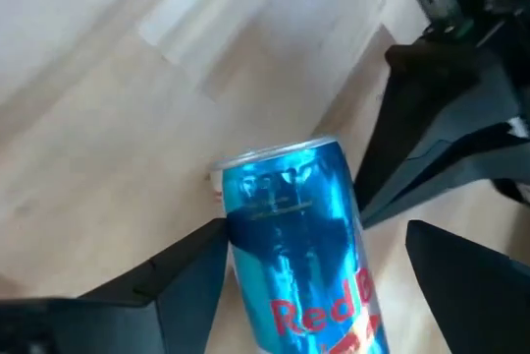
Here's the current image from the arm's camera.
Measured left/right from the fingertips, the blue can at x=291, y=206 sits 12 mm left.
